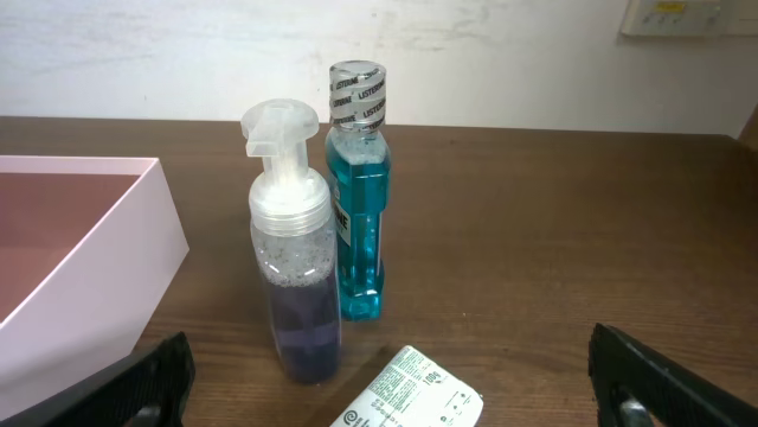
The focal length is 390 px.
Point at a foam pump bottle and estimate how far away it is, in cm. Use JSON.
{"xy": [290, 206], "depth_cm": 18.2}
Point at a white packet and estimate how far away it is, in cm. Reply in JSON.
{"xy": [415, 396], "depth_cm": 20.7}
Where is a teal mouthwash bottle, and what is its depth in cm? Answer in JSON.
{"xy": [357, 144], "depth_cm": 21.5}
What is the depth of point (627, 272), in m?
0.339
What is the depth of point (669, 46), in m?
0.538
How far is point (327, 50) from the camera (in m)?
0.541
